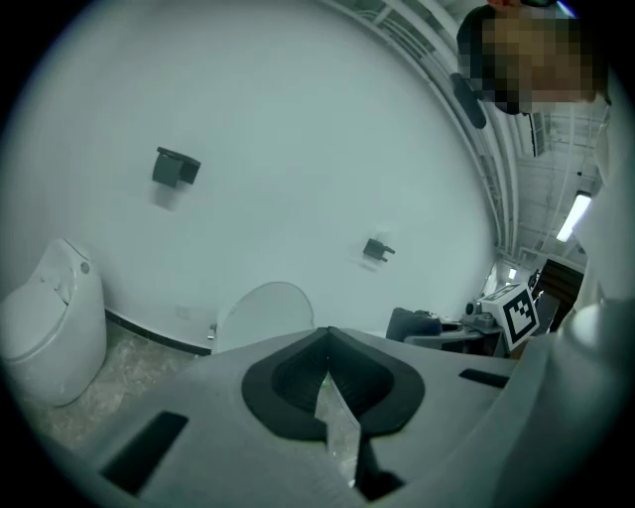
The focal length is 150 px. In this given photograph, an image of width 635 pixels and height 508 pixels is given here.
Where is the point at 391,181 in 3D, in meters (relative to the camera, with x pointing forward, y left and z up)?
(0.854, -0.435, 0.467)

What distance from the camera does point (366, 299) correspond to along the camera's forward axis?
106.6cm

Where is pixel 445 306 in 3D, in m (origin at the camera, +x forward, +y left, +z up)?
(1.758, -1.780, -0.753)

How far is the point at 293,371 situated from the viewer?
0.068 metres

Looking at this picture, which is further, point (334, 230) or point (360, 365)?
point (334, 230)

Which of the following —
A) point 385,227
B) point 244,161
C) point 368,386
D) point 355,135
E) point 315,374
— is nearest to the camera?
point 368,386

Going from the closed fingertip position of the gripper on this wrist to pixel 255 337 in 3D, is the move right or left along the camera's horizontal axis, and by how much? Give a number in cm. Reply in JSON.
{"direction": "left", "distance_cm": 24.6}

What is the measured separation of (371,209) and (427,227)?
617mm

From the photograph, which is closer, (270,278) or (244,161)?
(244,161)

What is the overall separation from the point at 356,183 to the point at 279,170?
16.49 inches

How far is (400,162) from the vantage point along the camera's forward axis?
32.92 inches

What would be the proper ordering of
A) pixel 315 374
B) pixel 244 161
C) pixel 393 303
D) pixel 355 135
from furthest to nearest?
pixel 393 303, pixel 355 135, pixel 244 161, pixel 315 374

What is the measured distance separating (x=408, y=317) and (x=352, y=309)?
92.9 centimetres

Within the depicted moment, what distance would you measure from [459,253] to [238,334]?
2.235 metres

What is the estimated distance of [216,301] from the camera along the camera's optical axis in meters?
0.683

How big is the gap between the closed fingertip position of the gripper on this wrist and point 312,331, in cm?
1.9

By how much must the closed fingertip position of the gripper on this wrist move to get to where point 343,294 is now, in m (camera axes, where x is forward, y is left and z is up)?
(0.863, -0.129, -0.212)

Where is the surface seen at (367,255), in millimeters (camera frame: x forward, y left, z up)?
(948, -288, -8)

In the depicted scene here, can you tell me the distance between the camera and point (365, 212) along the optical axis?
0.855 meters

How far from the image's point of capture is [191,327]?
0.662m

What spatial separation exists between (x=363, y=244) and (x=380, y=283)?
14.26 inches

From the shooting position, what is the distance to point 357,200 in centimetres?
81.5

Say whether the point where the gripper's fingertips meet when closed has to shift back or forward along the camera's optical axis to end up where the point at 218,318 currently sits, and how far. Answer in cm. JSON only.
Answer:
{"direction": "forward", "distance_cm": 34.5}

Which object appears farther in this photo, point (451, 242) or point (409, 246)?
point (451, 242)

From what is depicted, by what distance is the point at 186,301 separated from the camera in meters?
0.619

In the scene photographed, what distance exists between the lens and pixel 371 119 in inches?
27.04
